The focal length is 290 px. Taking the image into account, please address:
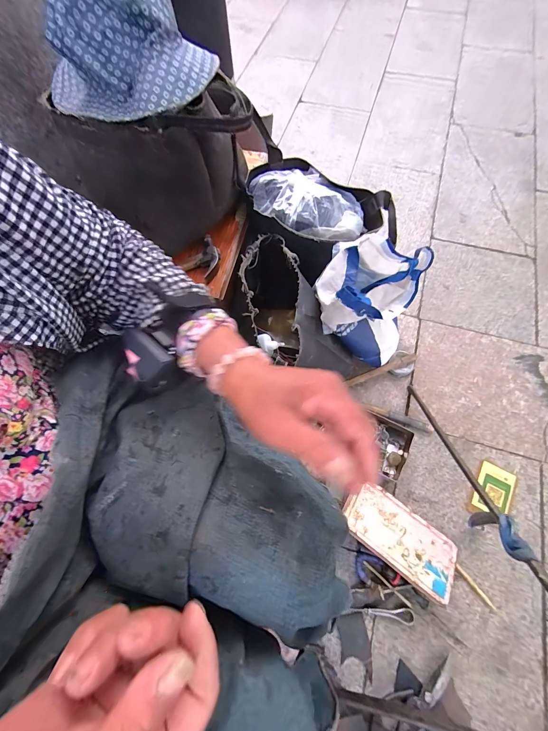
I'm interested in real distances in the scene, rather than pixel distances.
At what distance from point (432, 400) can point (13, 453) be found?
0.728 m

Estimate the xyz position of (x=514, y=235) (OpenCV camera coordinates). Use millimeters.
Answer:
(673, -362, 805)

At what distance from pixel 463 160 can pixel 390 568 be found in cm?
117.1

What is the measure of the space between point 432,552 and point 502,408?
355 mm

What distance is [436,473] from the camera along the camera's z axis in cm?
61.7

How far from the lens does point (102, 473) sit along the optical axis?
0.251 m

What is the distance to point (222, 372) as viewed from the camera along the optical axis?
22.1 centimetres

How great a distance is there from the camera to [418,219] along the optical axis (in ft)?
2.822

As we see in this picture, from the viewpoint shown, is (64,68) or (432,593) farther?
(432,593)

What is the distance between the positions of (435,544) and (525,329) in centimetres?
55.4

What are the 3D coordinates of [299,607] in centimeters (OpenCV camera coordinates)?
(2.0, 18.6, 22.1)

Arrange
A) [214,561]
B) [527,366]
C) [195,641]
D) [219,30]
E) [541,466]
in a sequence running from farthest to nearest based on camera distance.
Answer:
[219,30] → [527,366] → [541,466] → [214,561] → [195,641]

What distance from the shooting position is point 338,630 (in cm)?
52.3

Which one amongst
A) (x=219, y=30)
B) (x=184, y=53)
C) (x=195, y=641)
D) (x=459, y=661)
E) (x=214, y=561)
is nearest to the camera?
(x=195, y=641)

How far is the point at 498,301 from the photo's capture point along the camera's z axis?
2.438 ft

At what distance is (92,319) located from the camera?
291mm

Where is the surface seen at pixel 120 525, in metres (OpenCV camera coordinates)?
(-0.127, 0.132, 0.239)

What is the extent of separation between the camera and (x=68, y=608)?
0.247m

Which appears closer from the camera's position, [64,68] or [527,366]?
[64,68]

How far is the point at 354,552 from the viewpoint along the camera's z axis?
574mm

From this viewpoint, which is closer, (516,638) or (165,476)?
(165,476)

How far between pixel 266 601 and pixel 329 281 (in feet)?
1.554

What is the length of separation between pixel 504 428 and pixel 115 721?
0.773 metres
